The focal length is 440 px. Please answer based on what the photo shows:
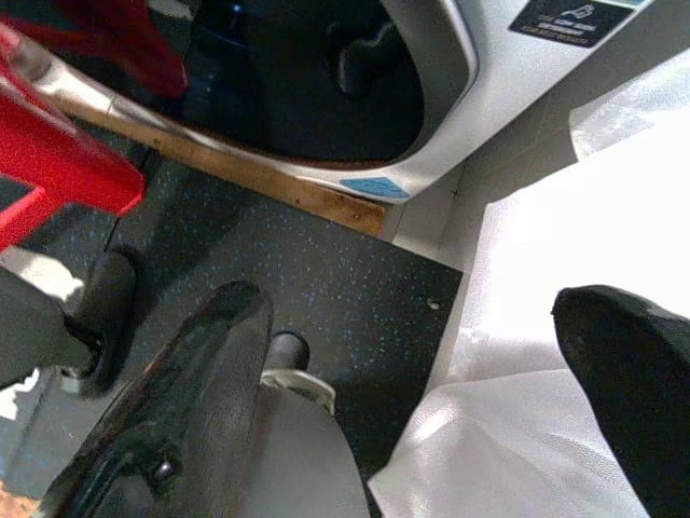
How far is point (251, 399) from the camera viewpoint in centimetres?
8.5

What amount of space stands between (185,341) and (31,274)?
67.8cm

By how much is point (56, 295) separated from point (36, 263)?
5.3 cm

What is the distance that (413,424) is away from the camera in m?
0.27

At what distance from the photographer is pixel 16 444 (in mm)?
579

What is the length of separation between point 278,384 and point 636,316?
0.23 meters

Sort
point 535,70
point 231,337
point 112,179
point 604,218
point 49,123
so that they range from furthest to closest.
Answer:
point 112,179 → point 49,123 → point 535,70 → point 604,218 → point 231,337

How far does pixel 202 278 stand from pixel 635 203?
21.12 inches

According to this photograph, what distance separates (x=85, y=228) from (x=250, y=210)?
233mm

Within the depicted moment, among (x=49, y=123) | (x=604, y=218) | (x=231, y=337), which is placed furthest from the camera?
(x=49, y=123)

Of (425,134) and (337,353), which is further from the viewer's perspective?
(337,353)

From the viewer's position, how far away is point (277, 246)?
2.036ft

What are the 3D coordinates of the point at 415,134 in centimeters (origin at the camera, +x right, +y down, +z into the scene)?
(5.9, -10.0, 35.4)

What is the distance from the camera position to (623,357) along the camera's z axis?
0.08 meters

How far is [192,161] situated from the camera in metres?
0.70

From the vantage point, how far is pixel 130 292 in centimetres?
59.2

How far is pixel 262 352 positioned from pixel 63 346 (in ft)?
1.62

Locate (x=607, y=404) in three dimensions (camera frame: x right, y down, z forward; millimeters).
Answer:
(51, 28, 83)

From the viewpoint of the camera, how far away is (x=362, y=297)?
2.050 ft

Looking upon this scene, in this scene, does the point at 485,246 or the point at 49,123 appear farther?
the point at 49,123

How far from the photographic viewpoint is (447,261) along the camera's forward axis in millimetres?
760

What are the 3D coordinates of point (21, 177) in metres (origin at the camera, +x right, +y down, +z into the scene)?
(-0.337, -0.082, 0.449)

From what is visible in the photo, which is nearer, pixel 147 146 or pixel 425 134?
pixel 425 134
